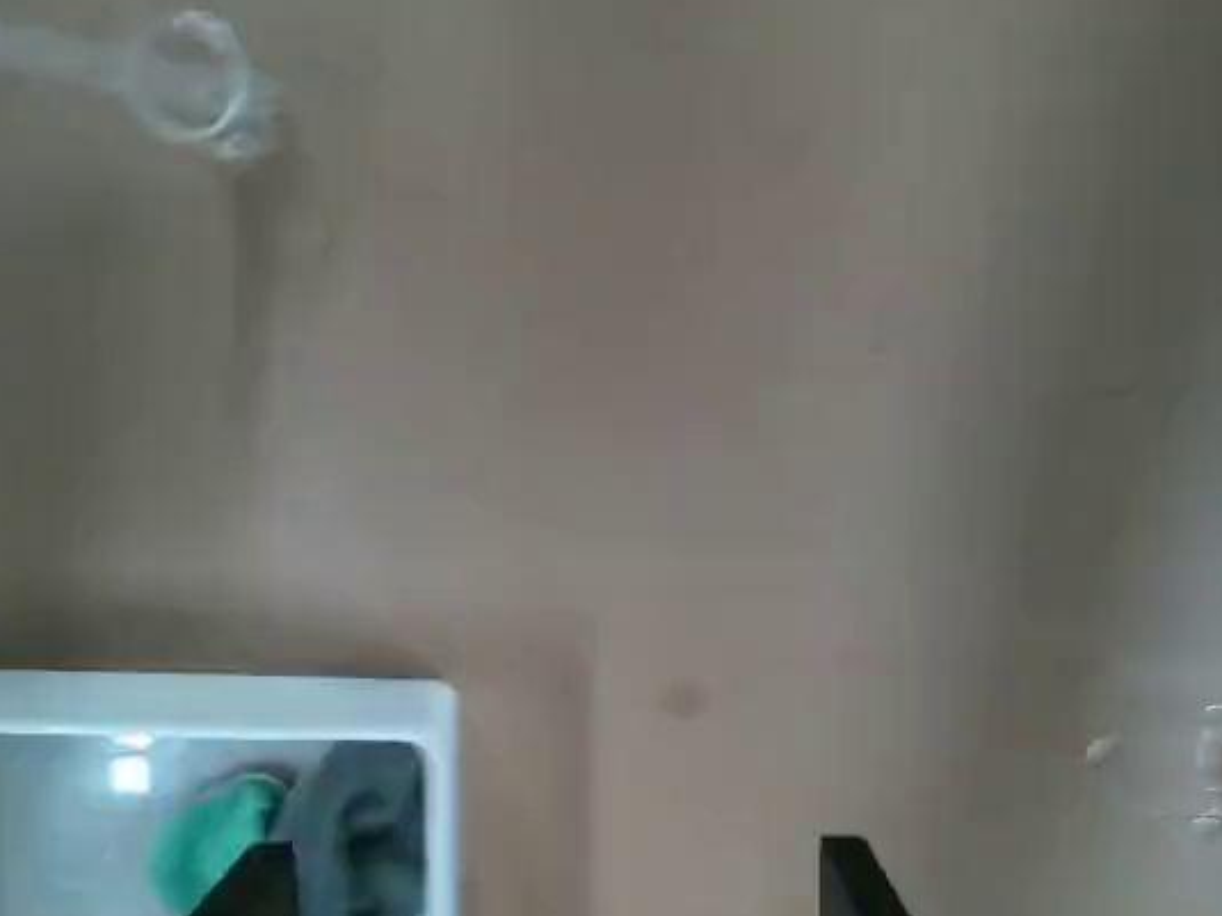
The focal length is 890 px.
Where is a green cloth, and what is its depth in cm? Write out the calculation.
Position in the image: (204, 839)
Endpoints: (156, 890), (266, 777)
Apparent size = √((266 − 156)² + (890 − 777)²) = 158 px
True size ≈ 8.6 cm
Distance from the camera = focal length × true size / apparent size = 890 × 8.6 / 158 = 48.4 cm
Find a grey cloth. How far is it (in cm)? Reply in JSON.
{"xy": [350, 816], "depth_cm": 45.7}
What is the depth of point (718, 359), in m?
0.450
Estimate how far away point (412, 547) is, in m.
0.465
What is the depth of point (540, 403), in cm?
45.2
